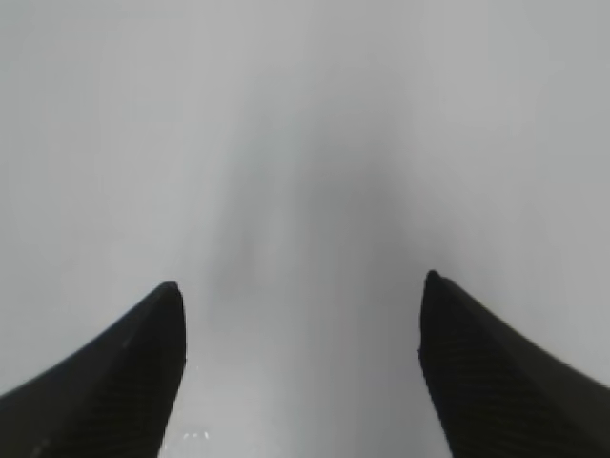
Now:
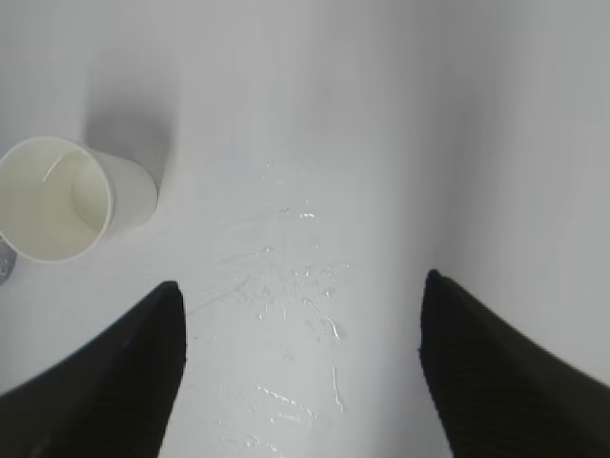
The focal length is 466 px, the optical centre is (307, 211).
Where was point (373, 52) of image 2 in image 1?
[311, 186]
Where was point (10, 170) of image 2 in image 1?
out of view
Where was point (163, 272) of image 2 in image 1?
out of view
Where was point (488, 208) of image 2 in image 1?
hidden
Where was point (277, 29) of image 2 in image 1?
[171, 153]
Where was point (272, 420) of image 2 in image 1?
out of view
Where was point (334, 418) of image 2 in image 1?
out of view
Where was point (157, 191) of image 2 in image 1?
out of view
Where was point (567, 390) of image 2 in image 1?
on the gripper
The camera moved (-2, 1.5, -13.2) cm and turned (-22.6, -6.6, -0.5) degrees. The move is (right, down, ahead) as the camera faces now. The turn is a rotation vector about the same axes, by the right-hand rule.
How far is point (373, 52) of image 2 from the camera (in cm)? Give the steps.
Same point in image 1: (311, 186)
Lens distortion: small
Corrected for the turn = (311, 186) rotated by (22.6, 6.6, 0.5) degrees = (370, -14)
Disparity in y = -14 - 52 = -66 px
Pixels from centre = -14 - 211 = -225 px
Depth = (focal length × move down - pixels from centre × move ahead) / disparity = (466 × 1.5 - (-225) × (-13.2)) / (-66) = (699 - 2970) / (-66) = -2271 / (-66) = 34.4 cm
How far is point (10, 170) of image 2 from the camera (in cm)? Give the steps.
Same point in image 1: out of view, so can't triangulate
Estimated depth ≈ 28.3 cm
